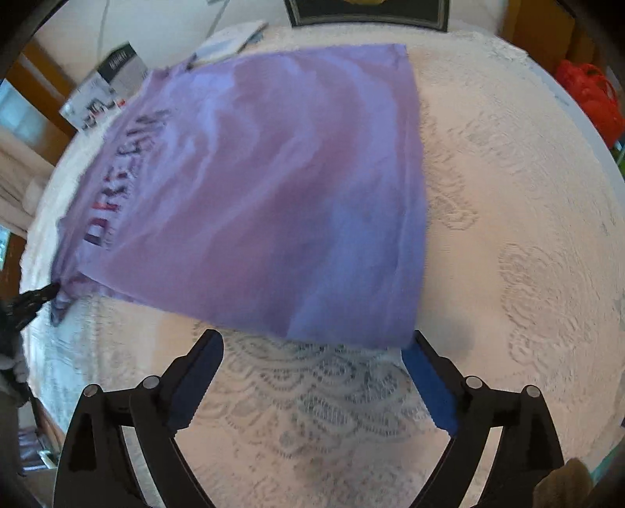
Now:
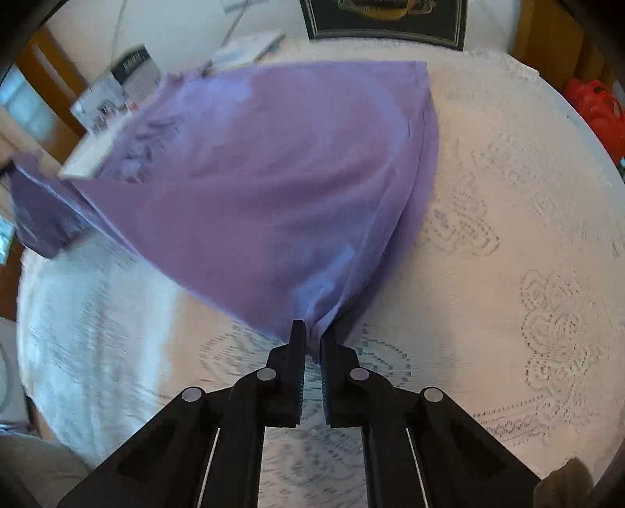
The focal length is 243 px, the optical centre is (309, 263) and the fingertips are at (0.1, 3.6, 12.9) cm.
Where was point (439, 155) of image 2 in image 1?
[419, 136]
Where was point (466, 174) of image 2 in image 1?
[443, 152]
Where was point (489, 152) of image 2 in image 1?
[467, 131]
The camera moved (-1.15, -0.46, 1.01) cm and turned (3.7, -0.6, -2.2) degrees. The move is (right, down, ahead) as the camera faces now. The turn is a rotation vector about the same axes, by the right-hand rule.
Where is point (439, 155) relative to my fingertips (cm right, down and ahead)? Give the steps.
In image 1: (419, 136)
Lens distortion: too large to triangulate
Depth ≈ 16.5 cm
Right of the camera ≈ 10.7 cm
Down from the camera ≈ -8.9 cm
From the fingertips = (right, down, depth) − fingertips = (10.7, -8.9, 16.5) − (0.1, 3.6, 12.9) = (10.6, -12.5, 3.6) cm
Between the fingers? no
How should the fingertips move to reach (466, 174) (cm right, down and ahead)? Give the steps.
In image 1: (443, 152)
Lens distortion: too large to triangulate
Depth ≈ 15.4 cm
Right of the camera ≈ 12.5 cm
Down from the camera ≈ -7.1 cm
From the fingertips = (right, down, depth) − fingertips = (12.5, -7.1, 15.4) − (0.1, 3.6, 12.9) = (12.4, -10.7, 2.5) cm
Between the fingers? no
